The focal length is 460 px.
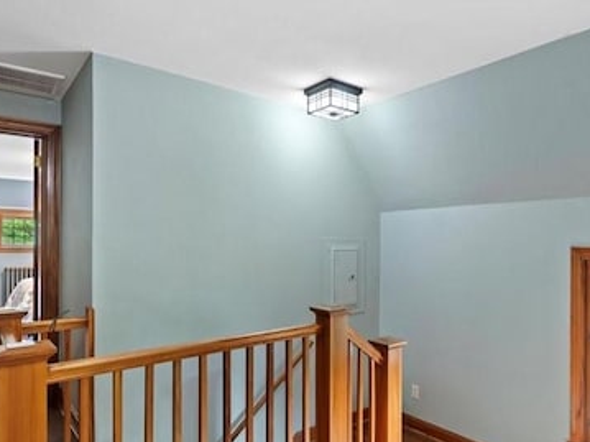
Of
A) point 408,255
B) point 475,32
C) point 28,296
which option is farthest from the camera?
point 28,296

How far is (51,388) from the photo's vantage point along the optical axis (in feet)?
12.4

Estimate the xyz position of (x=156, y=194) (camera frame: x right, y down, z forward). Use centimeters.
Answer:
(-86, -16, 307)

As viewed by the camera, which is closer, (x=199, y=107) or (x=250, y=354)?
(x=250, y=354)

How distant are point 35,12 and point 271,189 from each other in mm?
1801

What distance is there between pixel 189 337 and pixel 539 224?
2647 millimetres

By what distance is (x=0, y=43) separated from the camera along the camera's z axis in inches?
109

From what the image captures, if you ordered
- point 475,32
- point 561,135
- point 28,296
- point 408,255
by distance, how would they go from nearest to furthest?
point 475,32 < point 561,135 < point 408,255 < point 28,296

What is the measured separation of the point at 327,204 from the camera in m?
4.04

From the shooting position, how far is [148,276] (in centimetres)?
301

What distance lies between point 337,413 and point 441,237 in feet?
6.86

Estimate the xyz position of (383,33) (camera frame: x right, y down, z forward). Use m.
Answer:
(0.46, -0.95, 2.37)

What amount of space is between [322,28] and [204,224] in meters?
1.55

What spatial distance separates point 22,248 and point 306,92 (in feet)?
24.2

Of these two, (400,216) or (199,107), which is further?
(400,216)

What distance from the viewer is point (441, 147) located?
347cm

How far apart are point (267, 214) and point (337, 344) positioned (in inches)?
55.7

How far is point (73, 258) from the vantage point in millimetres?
3245

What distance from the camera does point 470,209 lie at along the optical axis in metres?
3.79

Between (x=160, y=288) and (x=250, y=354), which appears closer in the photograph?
(x=250, y=354)

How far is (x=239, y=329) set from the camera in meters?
3.43

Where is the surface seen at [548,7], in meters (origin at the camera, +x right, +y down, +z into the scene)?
(1.14, -0.95, 2.02)

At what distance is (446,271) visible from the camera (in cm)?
397
